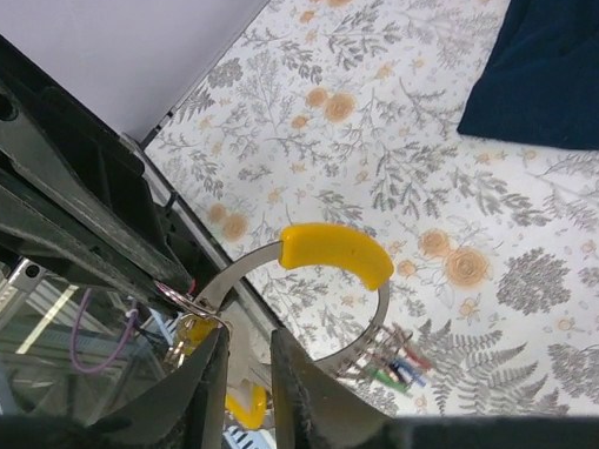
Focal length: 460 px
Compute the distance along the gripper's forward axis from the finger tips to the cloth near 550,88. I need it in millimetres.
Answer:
325 millimetres.
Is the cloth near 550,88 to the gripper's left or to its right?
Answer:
Right.
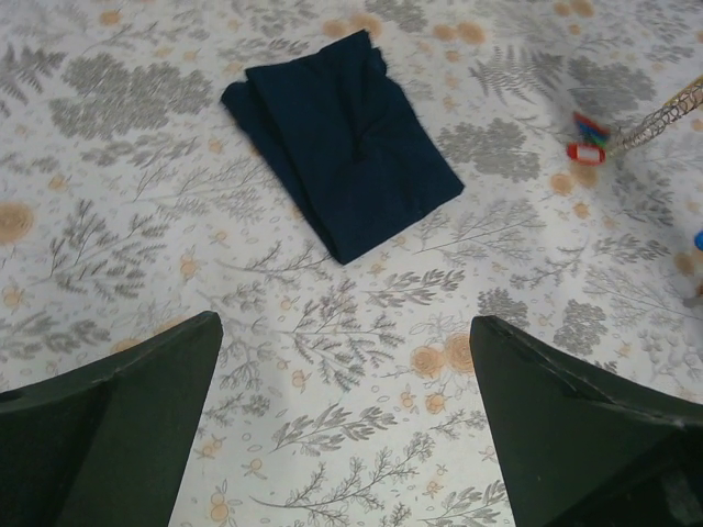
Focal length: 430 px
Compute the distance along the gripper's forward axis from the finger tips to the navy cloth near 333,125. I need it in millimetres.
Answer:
302 millimetres.
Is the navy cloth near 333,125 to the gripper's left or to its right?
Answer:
Left.
